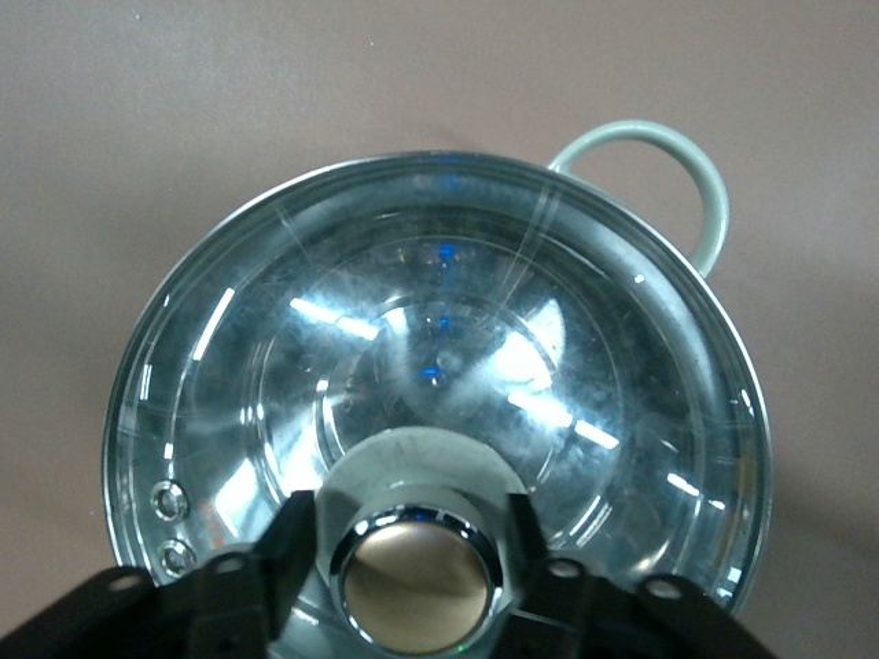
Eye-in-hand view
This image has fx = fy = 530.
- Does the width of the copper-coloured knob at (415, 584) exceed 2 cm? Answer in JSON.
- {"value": true}
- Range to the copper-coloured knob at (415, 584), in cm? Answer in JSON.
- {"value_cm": 14}
